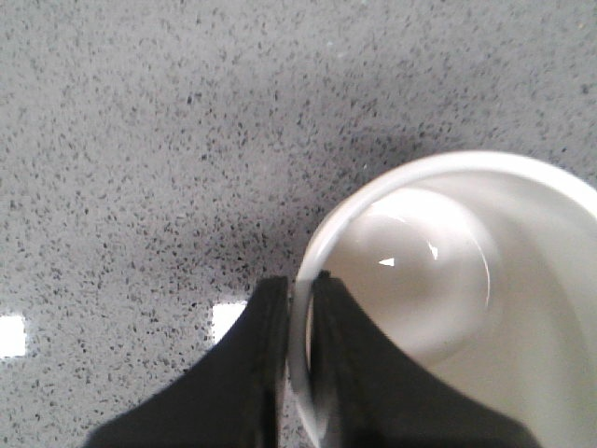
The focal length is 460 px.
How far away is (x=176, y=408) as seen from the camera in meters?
0.064

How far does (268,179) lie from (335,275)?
0.186 ft

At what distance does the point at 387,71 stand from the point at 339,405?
0.176m

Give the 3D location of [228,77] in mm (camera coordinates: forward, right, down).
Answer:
(223, -35, -61)

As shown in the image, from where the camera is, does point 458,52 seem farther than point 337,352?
Yes

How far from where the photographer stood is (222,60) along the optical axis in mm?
223

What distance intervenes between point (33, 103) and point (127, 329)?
0.398ft

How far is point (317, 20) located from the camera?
0.221m

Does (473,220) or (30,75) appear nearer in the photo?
(473,220)

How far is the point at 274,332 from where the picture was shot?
91 millimetres

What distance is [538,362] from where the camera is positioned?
0.154 meters

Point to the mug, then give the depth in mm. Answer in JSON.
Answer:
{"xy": [448, 299], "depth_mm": 189}

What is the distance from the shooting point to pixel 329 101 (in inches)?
8.60

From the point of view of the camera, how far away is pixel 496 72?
21.3cm

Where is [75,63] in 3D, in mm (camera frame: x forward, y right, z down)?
(229, -111, -69)

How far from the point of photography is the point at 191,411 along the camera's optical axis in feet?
0.209

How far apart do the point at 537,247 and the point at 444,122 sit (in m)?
0.081
